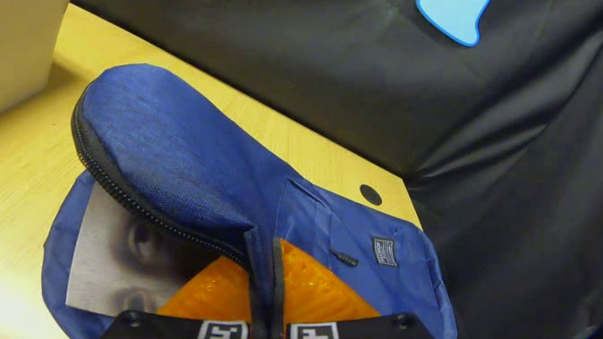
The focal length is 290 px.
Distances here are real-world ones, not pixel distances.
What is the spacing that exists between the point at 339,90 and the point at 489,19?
1.290ft

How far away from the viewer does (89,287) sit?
11.8 centimetres

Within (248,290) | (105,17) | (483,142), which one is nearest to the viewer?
(248,290)

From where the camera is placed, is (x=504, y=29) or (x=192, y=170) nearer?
(x=192, y=170)

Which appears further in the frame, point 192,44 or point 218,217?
point 192,44

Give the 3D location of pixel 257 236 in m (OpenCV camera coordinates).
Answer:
(-0.018, 0.032, 0.117)

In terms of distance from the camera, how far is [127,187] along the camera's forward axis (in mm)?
95

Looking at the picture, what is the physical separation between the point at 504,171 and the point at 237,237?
2.693ft

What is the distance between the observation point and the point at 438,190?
29.55 inches

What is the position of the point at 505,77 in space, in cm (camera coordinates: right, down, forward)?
(49.2, -21.6, 51.9)

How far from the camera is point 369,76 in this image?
537 mm

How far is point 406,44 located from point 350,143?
0.916ft

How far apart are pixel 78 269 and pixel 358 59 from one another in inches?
21.97

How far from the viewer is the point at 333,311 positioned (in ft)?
0.30

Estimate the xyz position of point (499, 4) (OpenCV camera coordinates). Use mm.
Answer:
(445, -366, 402)

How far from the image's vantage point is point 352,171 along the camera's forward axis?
577 millimetres

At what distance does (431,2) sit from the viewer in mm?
423

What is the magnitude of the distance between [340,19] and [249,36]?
0.18 m

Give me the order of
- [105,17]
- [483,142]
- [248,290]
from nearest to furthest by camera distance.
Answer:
[248,290] → [105,17] → [483,142]

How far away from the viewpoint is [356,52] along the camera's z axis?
50.4cm

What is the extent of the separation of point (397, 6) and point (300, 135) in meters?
0.35

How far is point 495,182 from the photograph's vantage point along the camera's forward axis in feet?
2.28

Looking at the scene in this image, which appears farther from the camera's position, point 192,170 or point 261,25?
point 261,25
